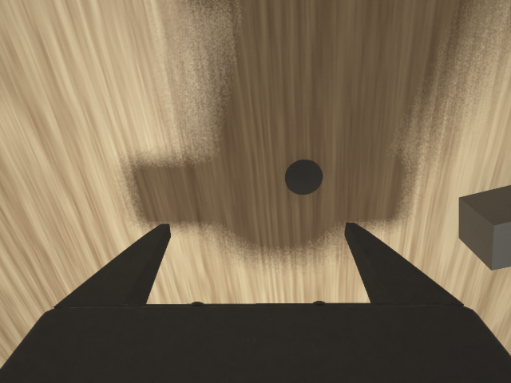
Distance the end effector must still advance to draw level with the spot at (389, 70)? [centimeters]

3.3 cm

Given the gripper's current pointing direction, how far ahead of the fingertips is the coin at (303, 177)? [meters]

0.031 m

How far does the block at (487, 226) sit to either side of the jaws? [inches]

right by 4.6 in

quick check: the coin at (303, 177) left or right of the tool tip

right

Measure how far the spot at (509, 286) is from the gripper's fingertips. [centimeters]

18.4 cm

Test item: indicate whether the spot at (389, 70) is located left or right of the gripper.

right

